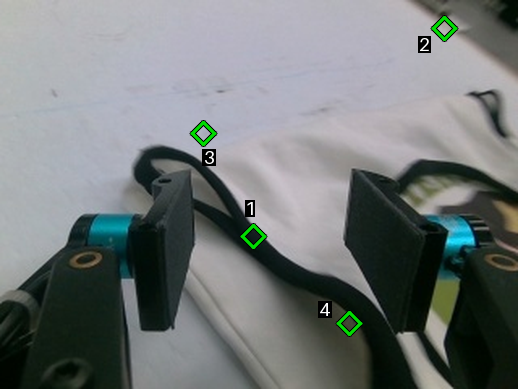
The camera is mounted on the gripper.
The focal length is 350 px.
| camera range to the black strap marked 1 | 15.8 cm. |
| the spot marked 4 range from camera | 15.1 cm. |
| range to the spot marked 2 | 50.2 cm. |
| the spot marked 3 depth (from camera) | 19.3 cm. |
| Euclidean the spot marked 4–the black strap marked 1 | 5.5 cm. |
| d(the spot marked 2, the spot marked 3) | 46.7 cm. |
